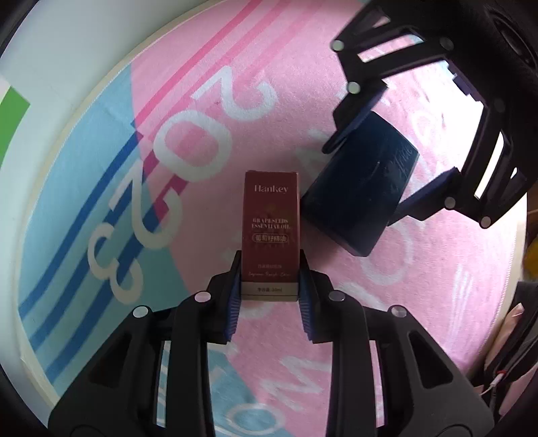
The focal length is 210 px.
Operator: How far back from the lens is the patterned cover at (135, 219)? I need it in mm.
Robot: 127 mm.
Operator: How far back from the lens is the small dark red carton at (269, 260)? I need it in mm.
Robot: 97 mm.
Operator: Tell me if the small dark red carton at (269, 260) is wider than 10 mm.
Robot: Yep.
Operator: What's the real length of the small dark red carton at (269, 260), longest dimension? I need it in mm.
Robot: 64 mm.
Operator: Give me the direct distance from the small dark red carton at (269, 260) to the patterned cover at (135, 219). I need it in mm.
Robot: 103 mm.
